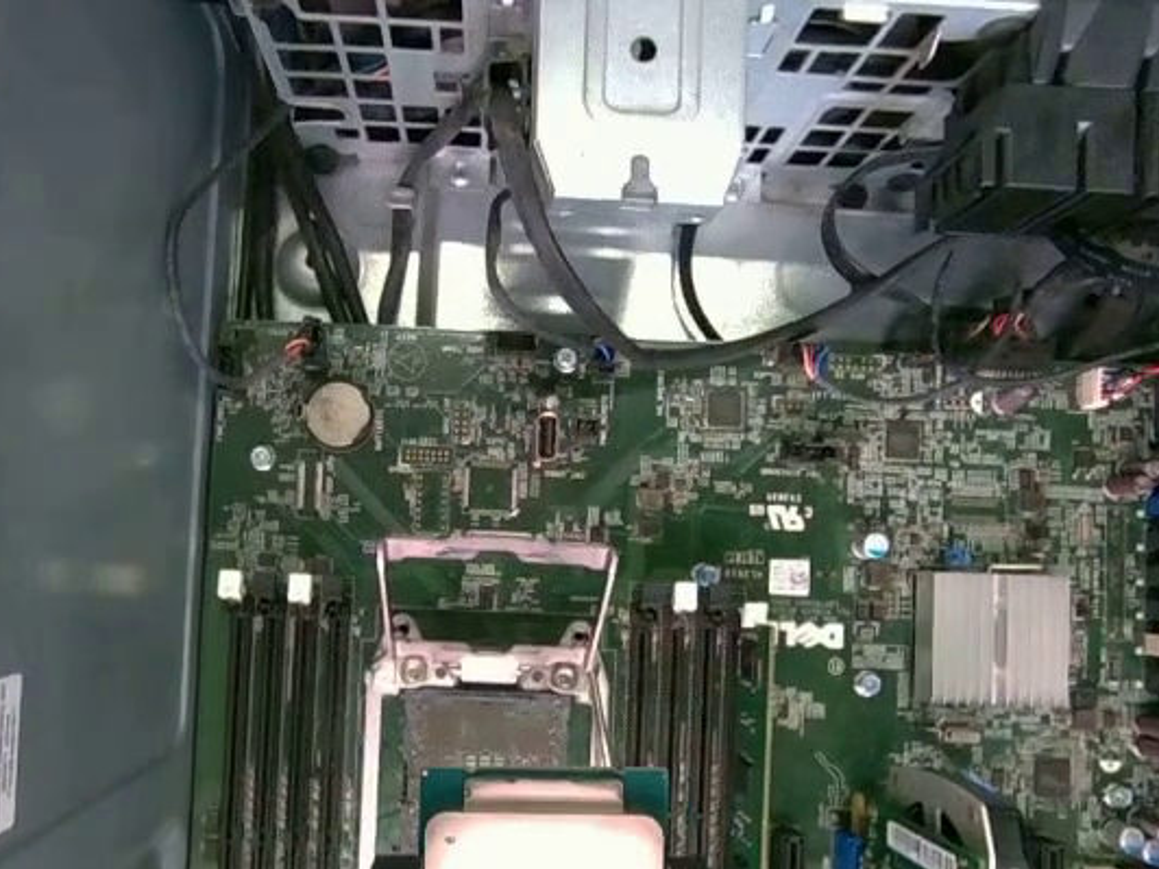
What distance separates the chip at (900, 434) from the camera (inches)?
Around 10.9 in.
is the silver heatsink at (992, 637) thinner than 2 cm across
No.
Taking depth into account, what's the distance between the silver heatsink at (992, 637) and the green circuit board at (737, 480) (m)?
Around 0.091 m.
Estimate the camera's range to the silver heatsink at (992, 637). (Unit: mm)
Around 263 mm.
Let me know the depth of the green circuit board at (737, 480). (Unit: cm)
Around 27.6 cm.
